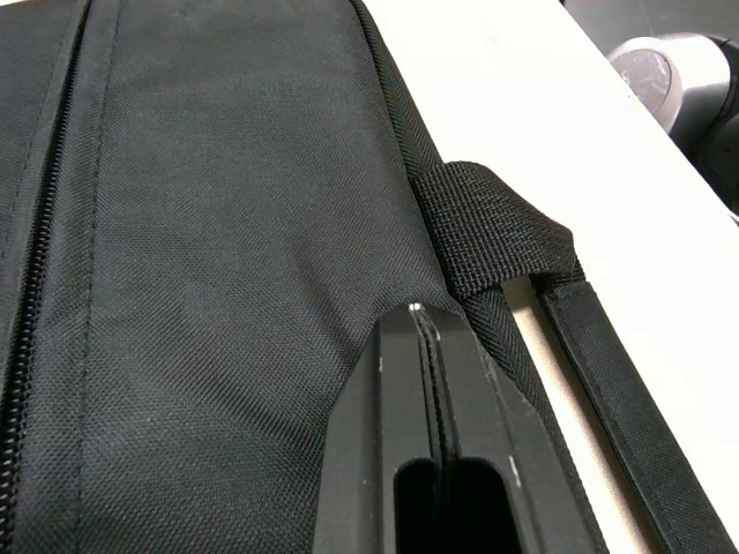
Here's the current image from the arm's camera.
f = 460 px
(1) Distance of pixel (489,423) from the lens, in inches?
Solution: 2.5 inches
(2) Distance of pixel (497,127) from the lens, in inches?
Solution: 6.0 inches
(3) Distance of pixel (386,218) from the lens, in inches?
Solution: 4.3 inches
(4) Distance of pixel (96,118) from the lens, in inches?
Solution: 4.8 inches
